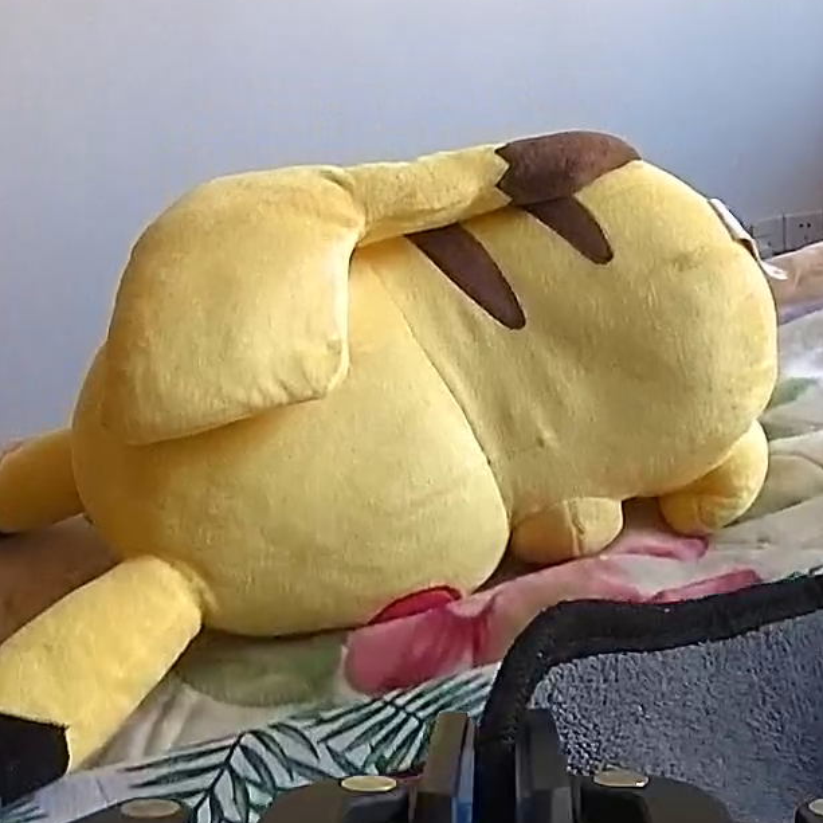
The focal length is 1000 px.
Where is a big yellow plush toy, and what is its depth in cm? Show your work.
Position in the image: (355, 388)
Endpoints: (214, 182), (378, 611)
Apparent size = √((378 - 214)² + (611 - 182)²) = 459 px
Physical size ≈ 22.3 cm
Distance from the camera = focal length · physical size / apparent size = 1000 · 22.3 / 459 = 48.6 cm
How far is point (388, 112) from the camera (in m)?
1.38
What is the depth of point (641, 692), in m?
0.16
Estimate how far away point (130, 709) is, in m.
0.41
